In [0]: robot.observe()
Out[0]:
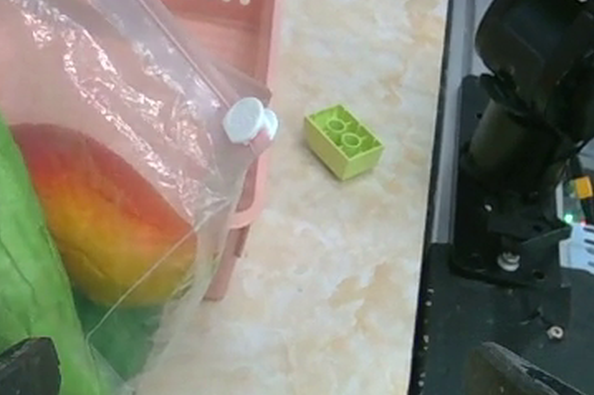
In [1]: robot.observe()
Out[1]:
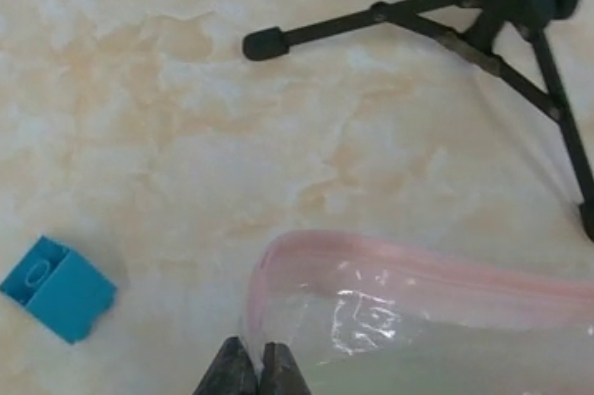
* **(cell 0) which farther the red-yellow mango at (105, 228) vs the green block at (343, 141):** The green block
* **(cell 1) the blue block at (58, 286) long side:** 4 cm
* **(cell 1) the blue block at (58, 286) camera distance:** 29 cm
